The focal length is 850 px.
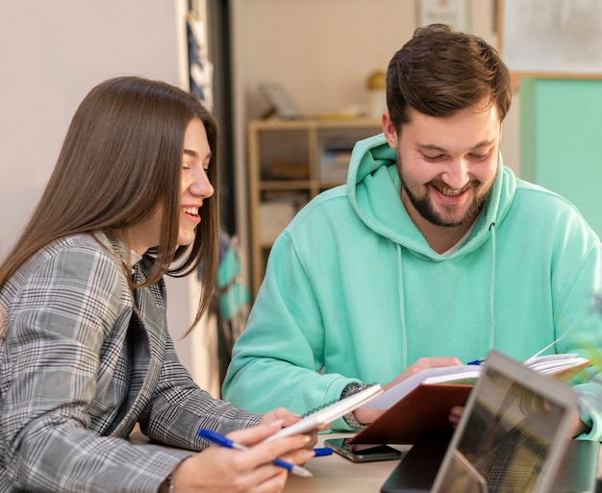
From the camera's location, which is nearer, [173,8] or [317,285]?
[317,285]

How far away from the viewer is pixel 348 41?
19.8 feet

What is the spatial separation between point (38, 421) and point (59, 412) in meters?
0.02

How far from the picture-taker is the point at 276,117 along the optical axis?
584 cm

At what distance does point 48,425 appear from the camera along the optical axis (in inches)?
39.4

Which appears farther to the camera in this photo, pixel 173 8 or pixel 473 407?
pixel 173 8

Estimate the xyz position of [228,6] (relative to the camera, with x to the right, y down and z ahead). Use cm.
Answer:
(-48, -159, 561)

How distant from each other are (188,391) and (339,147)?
4.51m

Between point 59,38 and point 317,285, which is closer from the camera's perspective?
point 317,285

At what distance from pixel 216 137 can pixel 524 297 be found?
2.21ft

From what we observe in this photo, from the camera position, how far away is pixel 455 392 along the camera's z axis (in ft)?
3.64

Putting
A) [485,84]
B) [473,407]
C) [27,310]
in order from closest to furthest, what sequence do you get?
[473,407] < [27,310] < [485,84]

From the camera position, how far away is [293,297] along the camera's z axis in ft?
5.42

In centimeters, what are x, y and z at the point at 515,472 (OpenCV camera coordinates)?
(24, 25, 93)

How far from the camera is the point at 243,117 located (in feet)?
19.1

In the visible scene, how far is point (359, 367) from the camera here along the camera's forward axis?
64.3 inches

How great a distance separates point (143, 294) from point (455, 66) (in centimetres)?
71

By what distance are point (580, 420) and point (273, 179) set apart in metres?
4.62

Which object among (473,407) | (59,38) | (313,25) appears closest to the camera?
(473,407)

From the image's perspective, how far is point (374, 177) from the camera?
178 cm

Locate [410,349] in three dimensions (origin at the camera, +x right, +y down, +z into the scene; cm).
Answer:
(21, 20, 166)

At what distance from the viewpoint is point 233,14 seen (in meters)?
5.63

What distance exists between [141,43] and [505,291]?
4.18 ft
